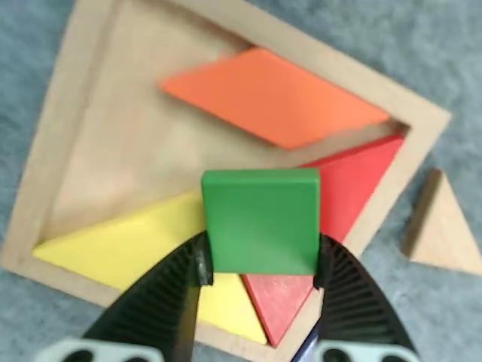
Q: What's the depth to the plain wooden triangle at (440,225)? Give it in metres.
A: 0.121 m
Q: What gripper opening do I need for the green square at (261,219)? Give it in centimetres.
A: 3.5 cm
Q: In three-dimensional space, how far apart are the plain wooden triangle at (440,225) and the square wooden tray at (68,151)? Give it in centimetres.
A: 13.4 cm
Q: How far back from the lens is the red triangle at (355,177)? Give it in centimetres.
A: 11.5 cm
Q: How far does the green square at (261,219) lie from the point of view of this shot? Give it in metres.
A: 0.104 m
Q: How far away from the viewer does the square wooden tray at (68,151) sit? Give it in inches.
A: 4.7 in
